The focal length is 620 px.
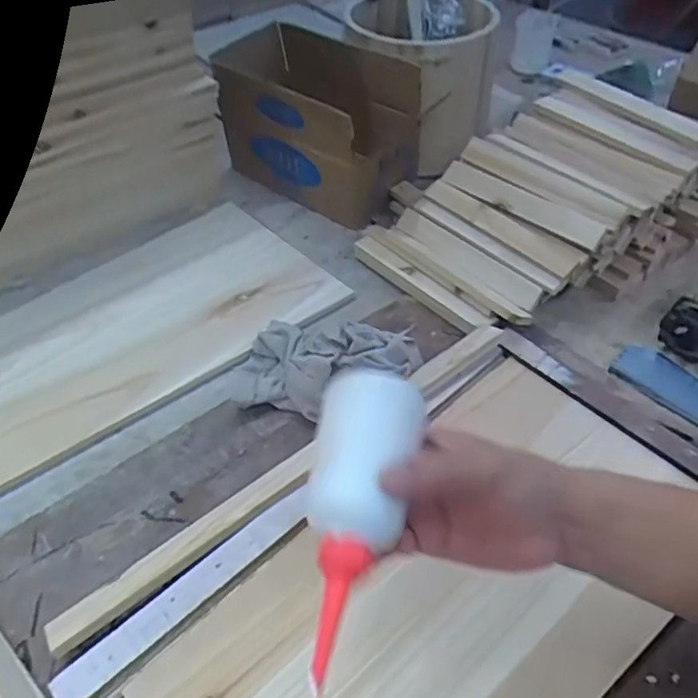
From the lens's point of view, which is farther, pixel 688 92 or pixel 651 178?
pixel 688 92

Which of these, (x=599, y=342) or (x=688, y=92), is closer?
(x=599, y=342)

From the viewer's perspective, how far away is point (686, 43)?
106.7cm

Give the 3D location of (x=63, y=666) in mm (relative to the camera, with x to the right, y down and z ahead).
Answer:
(-193, 214, 417)

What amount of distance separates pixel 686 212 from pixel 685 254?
5.2cm

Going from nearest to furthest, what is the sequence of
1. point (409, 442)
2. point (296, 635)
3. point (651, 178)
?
point (409, 442) < point (296, 635) < point (651, 178)

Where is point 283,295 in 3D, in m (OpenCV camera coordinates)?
(-0.071, -0.058, 0.677)

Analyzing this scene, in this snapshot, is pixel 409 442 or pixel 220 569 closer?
pixel 409 442

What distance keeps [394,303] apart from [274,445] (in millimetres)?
227

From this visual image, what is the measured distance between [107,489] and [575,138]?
0.611 metres

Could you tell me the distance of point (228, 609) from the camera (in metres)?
0.442

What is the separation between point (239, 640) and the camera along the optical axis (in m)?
0.429

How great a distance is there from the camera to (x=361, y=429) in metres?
0.345

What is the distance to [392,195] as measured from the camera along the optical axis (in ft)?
2.578

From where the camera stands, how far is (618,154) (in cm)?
67.3

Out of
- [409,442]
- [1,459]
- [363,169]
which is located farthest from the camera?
[363,169]

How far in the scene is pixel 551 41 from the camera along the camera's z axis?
1131 millimetres

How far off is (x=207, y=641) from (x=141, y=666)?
1.73 inches

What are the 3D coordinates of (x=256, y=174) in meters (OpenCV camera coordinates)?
(-0.125, -0.236, 0.834)

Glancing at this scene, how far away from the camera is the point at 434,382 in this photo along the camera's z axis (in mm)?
558

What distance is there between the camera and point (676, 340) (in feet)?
2.008

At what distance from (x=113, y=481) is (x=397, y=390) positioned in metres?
0.292

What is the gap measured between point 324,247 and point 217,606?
0.448 meters
